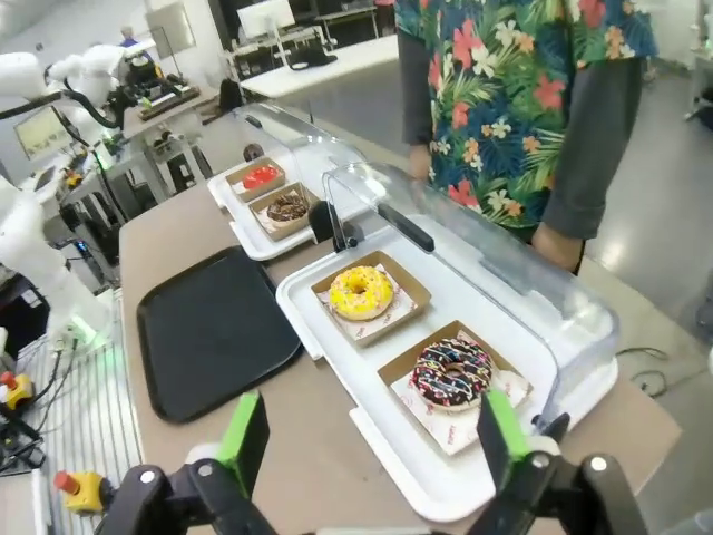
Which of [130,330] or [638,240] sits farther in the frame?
[638,240]

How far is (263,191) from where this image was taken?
35.71 inches

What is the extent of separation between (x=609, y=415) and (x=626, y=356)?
1073 mm

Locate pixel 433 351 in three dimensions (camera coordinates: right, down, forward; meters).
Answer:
(0.095, 0.080, 0.448)

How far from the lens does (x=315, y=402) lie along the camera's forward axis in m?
0.513

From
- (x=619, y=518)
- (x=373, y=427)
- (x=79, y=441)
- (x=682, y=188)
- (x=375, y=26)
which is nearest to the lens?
(x=619, y=518)

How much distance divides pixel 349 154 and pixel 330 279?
0.202m

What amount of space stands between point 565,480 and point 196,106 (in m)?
2.010

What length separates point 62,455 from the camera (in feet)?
1.853

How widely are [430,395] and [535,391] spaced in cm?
12.0

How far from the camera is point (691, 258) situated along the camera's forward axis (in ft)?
4.452

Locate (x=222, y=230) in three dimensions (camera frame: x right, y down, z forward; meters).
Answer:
(-0.282, -0.112, 0.864)

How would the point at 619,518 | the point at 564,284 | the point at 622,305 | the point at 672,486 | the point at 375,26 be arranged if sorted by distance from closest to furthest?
the point at 619,518 < the point at 564,284 < the point at 672,486 < the point at 622,305 < the point at 375,26

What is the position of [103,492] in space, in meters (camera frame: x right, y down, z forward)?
(-0.400, 0.342, 0.509)

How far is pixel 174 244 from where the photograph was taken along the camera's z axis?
887mm

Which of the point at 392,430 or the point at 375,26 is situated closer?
the point at 392,430

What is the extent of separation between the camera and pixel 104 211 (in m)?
1.906

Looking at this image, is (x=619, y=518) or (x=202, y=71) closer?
(x=619, y=518)

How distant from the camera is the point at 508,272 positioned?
0.340m

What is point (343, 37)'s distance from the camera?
419.2 centimetres

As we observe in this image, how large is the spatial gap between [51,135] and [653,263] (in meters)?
3.426

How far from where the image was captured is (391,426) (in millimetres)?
434

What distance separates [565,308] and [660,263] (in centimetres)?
164.0
